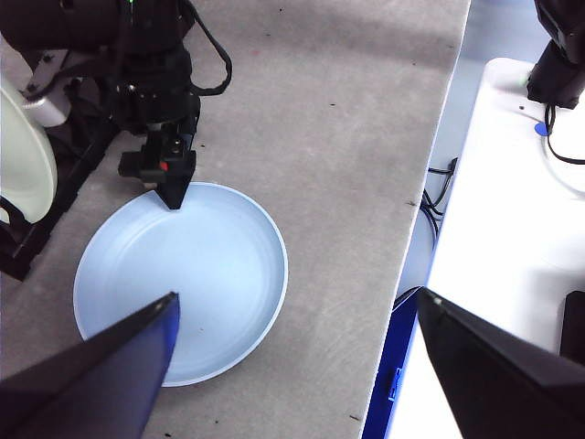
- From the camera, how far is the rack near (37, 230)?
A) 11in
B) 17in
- B
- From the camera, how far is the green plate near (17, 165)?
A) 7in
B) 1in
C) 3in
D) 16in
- D
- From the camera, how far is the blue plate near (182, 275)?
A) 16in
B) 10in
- A
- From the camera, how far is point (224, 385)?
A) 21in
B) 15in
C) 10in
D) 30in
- B
